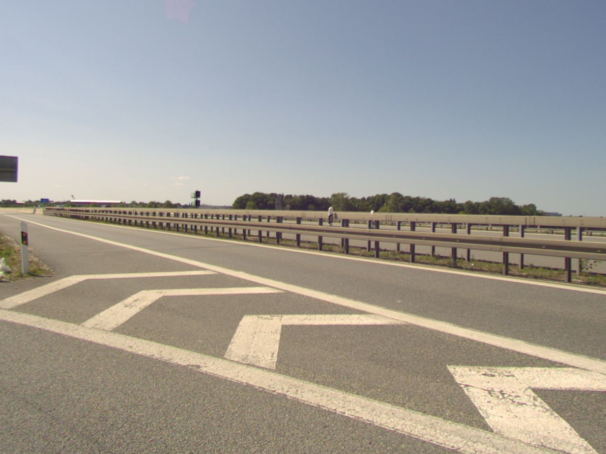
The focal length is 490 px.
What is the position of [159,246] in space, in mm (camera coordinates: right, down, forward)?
(-4829, 626, 16591)

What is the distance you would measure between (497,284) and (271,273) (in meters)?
4.23

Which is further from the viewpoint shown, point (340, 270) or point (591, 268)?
point (591, 268)

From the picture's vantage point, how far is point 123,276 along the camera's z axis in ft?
32.0

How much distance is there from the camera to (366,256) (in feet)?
45.5

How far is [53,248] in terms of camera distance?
15886mm

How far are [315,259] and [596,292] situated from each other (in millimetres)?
6325

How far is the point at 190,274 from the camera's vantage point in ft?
32.2

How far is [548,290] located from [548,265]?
5325 millimetres

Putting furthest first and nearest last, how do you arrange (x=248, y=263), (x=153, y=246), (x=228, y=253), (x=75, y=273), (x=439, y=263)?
1. (x=153, y=246)
2. (x=228, y=253)
3. (x=439, y=263)
4. (x=248, y=263)
5. (x=75, y=273)

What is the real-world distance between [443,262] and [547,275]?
2.80m

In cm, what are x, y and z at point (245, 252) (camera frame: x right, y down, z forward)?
(-170, 71, 1455)

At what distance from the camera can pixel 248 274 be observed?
385 inches

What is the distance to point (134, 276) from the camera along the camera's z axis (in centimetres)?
978

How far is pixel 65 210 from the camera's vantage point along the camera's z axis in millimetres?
54063

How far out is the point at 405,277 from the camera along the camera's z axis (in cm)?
921

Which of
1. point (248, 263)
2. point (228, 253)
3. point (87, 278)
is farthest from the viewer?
point (228, 253)

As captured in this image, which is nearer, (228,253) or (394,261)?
(394,261)

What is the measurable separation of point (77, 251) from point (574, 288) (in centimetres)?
1318

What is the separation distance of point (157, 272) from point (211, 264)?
1371 mm

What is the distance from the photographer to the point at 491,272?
34.9 feet

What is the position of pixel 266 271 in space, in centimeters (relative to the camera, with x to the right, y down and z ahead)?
(-74, 88, 1000)

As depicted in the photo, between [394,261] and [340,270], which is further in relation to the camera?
[394,261]
